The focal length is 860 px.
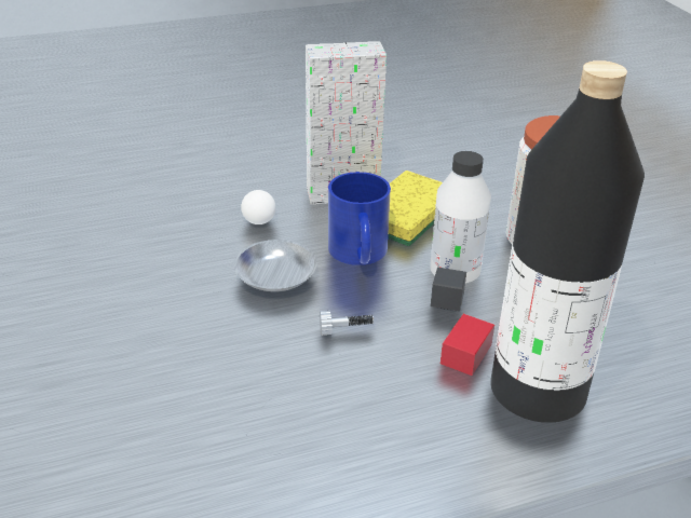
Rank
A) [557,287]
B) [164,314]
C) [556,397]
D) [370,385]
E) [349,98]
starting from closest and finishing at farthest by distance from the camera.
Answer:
[557,287] < [556,397] < [370,385] < [164,314] < [349,98]

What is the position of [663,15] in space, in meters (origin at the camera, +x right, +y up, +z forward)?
(0.589, 0.451, 1.584)

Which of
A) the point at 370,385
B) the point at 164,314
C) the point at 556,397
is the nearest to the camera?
the point at 556,397

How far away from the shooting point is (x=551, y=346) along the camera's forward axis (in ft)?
2.297

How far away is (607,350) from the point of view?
829 mm

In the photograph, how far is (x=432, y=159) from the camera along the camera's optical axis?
1.129 metres

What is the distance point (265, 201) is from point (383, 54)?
21.0 cm

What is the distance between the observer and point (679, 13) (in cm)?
159.5

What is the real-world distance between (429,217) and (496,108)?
347 mm

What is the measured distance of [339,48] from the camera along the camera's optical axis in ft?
3.100

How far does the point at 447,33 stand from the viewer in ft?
4.889

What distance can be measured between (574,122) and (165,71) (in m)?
0.873

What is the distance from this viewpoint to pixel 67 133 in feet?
3.834

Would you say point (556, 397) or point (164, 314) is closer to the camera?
point (556, 397)

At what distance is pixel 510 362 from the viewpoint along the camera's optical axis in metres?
0.735

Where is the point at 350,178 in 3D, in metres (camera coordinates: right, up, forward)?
(0.005, 0.089, 0.942)

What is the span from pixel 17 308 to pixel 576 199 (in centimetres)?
56.3

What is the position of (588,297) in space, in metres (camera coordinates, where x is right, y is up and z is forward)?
(0.191, -0.030, 0.669)

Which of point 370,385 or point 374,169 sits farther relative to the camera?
point 374,169

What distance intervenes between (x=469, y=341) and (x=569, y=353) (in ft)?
0.376

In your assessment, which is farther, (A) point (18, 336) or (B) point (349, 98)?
(B) point (349, 98)

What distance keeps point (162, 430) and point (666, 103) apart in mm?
922

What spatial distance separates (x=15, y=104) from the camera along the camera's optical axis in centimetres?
123.8
